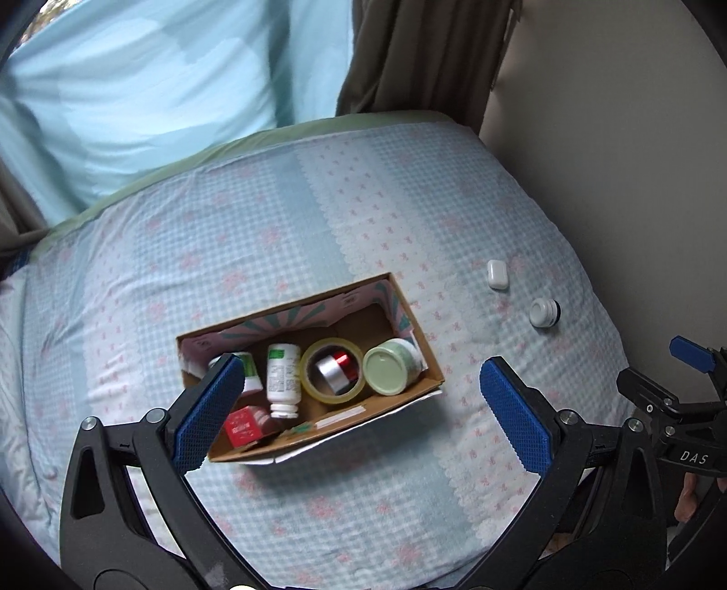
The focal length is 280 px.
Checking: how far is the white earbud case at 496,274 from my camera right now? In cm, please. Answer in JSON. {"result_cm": 48.7}
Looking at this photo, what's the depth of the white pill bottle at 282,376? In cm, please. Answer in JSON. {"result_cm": 35.3}
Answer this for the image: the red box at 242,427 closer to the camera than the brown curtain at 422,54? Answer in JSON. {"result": true}
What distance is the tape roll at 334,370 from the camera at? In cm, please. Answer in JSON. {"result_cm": 36.4}
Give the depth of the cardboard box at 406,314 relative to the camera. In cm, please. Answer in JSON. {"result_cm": 36.1}
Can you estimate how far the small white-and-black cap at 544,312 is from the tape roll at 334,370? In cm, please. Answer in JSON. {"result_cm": 37.6}
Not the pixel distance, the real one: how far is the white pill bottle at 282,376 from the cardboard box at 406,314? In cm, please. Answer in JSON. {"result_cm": 18.8}
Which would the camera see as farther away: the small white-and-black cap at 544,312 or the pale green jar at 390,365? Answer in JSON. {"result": "small white-and-black cap"}
